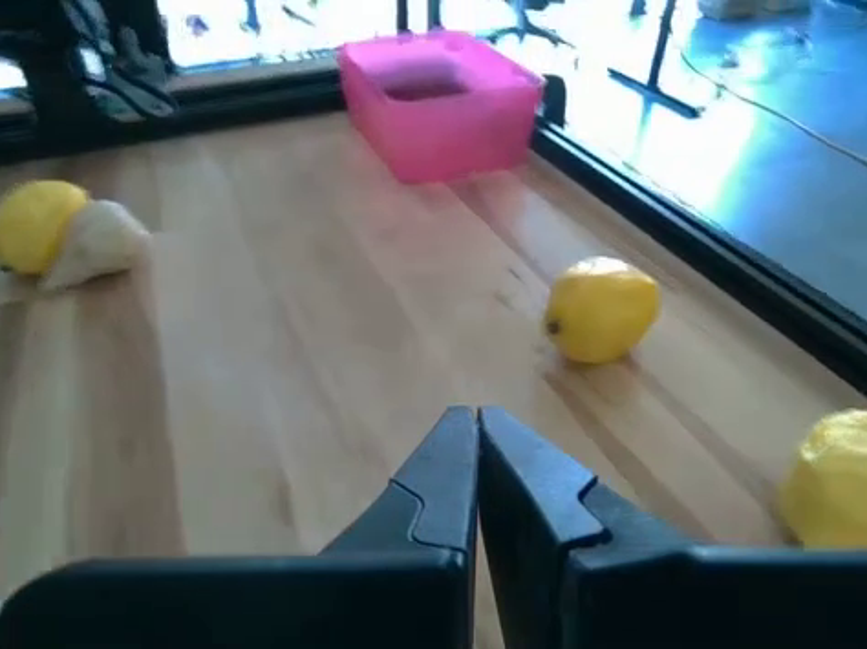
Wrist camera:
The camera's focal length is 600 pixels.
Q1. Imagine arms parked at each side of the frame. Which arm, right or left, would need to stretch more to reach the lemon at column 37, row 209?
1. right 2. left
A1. 1. right

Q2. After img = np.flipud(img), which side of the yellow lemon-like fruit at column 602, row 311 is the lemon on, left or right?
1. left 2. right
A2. 1. left

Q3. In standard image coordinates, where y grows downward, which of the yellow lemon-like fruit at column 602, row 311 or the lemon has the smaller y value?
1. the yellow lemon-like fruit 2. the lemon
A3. 2. the lemon

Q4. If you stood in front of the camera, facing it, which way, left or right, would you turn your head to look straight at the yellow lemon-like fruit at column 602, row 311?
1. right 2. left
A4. 2. left

